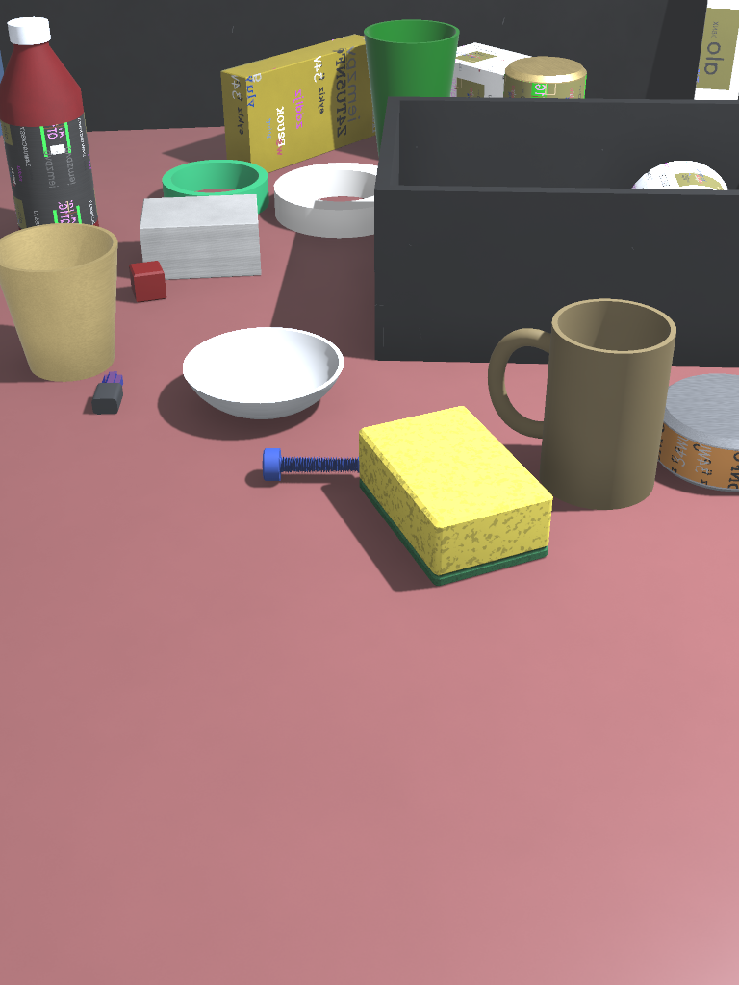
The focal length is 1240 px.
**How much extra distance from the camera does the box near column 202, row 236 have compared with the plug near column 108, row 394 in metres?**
Estimated 0.154 metres.

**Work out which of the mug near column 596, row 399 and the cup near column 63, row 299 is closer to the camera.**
Closer: the mug

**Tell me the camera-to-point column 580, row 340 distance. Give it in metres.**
Roughly 0.704 metres.

